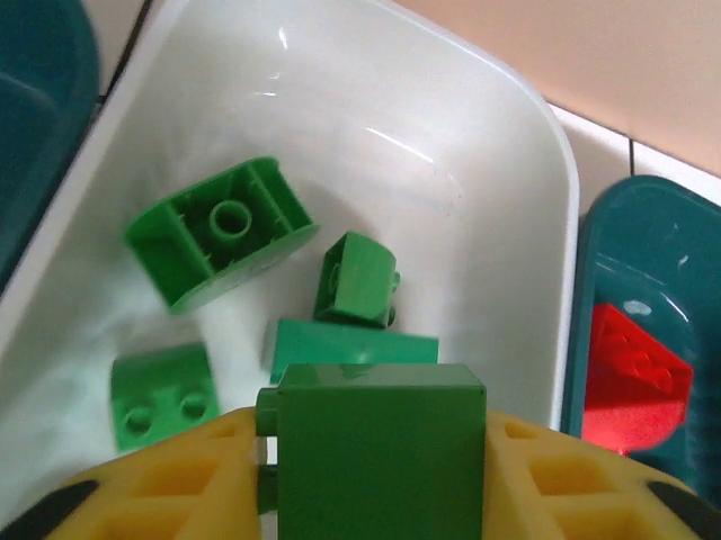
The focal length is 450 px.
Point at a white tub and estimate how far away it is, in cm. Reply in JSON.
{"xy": [530, 169], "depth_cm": 19.3}
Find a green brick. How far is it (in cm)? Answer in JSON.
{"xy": [381, 444], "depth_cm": 7.8}
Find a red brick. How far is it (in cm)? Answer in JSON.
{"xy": [637, 377], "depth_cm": 20.7}
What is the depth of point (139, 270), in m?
0.170
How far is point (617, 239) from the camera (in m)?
0.226
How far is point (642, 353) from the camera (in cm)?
22.0
